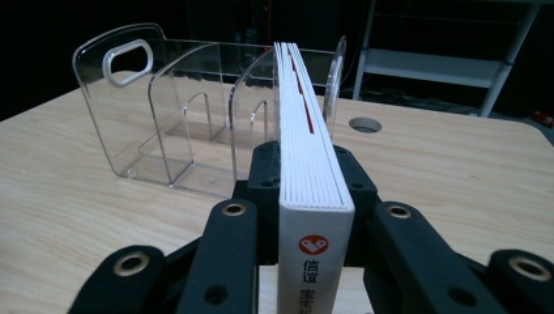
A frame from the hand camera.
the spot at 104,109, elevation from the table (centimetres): 8.1
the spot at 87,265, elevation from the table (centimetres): 0.0
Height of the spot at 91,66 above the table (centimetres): 12.6
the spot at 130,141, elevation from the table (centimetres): 2.8
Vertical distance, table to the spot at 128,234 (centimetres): 0.0
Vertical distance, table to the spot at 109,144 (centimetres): 4.3
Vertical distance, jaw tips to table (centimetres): 14.4
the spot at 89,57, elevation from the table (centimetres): 13.4
